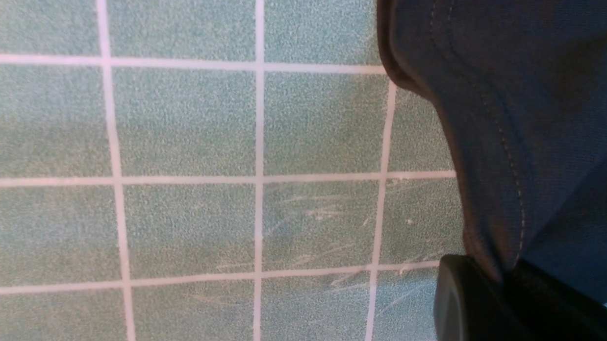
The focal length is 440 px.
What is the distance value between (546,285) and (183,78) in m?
0.118

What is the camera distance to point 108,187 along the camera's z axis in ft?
0.496

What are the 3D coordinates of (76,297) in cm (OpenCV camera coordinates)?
(-8.2, 4.6, 16.1)

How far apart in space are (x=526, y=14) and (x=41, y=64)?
0.529 ft

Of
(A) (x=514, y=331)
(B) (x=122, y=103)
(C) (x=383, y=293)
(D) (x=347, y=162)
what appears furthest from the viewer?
(C) (x=383, y=293)

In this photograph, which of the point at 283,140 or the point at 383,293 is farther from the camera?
the point at 383,293

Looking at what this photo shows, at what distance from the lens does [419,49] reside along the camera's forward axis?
5.90 inches

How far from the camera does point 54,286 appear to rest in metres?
0.158

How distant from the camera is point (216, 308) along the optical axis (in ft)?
0.564

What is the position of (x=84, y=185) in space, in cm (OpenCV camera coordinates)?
(-7.3, 0.5, 14.9)

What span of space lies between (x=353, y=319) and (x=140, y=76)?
126 millimetres

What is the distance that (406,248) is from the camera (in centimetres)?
18.0

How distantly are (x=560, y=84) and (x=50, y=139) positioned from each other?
177 mm

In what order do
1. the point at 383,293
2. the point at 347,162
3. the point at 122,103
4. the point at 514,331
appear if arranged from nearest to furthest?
1. the point at 514,331
2. the point at 122,103
3. the point at 347,162
4. the point at 383,293

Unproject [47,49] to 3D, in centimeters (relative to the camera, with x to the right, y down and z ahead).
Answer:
(-7.7, -3.7, 13.6)

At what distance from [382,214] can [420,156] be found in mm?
27

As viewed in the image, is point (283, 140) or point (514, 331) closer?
point (514, 331)

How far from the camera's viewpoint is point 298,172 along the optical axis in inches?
6.36

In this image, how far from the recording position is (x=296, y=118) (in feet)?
0.511

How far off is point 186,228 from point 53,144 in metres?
0.050

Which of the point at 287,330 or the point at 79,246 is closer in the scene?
the point at 79,246

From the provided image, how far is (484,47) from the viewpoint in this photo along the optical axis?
15.5 centimetres

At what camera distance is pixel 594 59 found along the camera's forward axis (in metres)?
0.163
